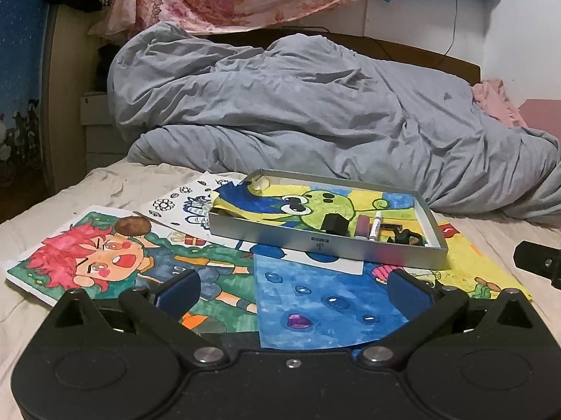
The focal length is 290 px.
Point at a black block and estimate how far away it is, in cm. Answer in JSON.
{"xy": [334, 224], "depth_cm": 42.0}
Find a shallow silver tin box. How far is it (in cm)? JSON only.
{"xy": [329, 243], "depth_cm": 38.7}
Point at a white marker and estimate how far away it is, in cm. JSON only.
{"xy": [376, 226], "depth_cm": 46.0}
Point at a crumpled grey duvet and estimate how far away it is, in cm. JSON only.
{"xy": [310, 110], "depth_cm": 65.5}
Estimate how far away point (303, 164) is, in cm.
62.7
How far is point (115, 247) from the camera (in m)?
0.341
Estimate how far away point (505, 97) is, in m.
1.053
